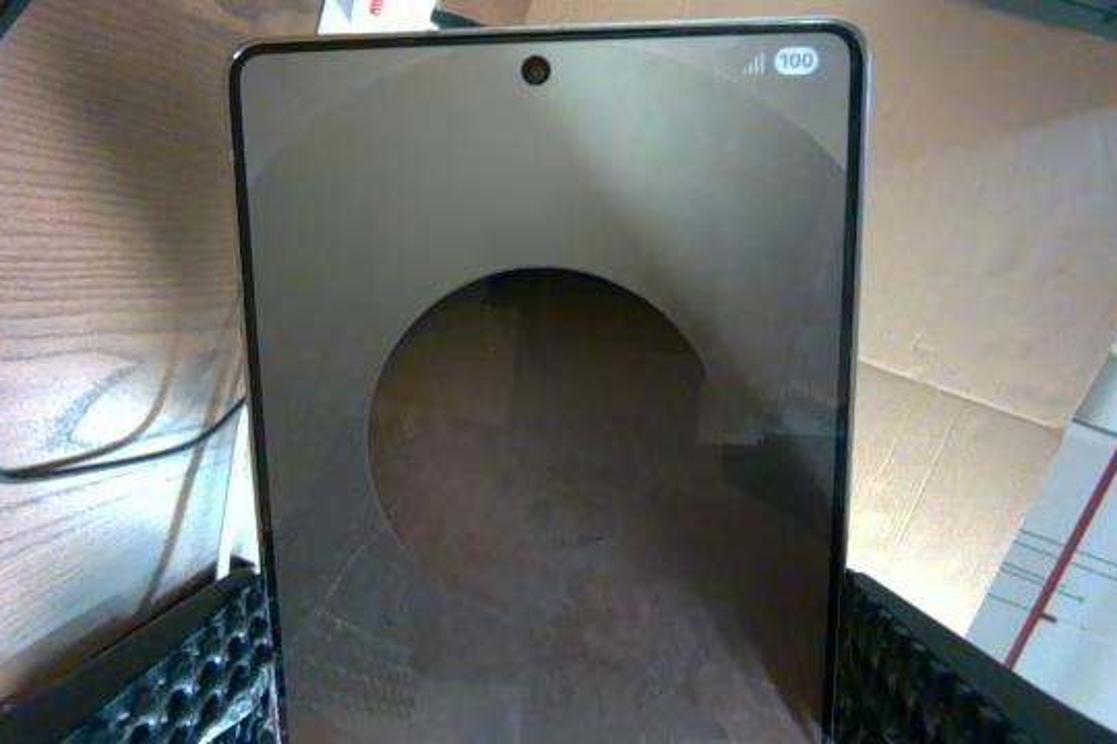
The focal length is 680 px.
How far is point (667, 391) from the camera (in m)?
0.087
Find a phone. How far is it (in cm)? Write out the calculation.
Position in the image: (549, 203)
Edges: (252, 386), (852, 380)
Span in the image = √((852 - 252)² + (386 - 380)²) = 600 px
Real span ≈ 7.9 cm
Depth = focal length · real span / span in the image = 680 · 7.9 / 600 = 9.0 cm
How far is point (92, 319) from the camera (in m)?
0.325
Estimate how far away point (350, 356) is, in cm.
8.8
